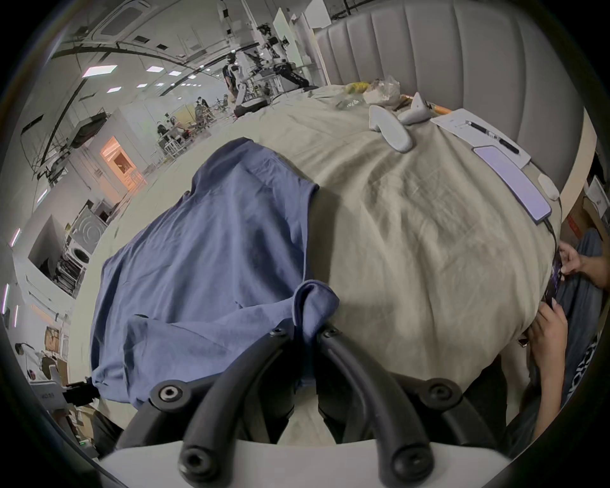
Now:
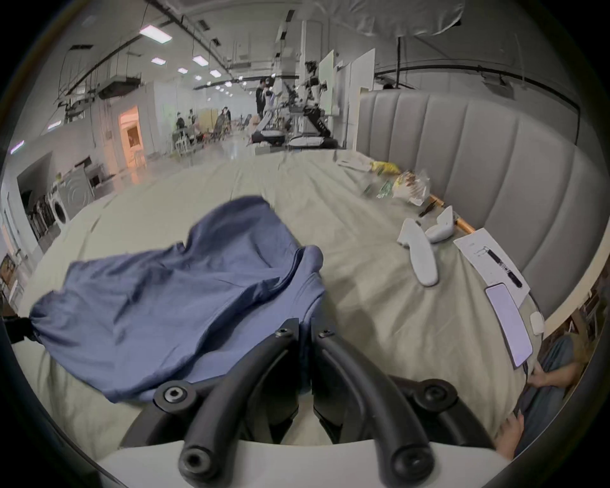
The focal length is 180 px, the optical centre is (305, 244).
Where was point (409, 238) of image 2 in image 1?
[377, 121]
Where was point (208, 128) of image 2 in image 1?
[190, 123]
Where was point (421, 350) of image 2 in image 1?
[406, 193]
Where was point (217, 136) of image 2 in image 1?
[202, 126]
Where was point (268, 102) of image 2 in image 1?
[237, 76]
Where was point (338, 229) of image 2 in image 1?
[313, 135]
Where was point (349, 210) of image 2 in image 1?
[323, 121]
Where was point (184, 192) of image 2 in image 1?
[183, 168]
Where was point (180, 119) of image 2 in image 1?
[160, 126]
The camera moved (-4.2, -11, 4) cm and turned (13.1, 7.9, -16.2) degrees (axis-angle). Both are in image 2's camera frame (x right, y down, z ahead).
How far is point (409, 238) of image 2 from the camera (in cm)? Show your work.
Same point in image 1: (377, 121)
Lens distortion: too large to triangulate
Estimated depth ~ 28.1 cm
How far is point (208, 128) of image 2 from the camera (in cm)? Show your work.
Same point in image 1: (190, 123)
Lens distortion: too large to triangulate
Estimated depth ~ 483.7 cm
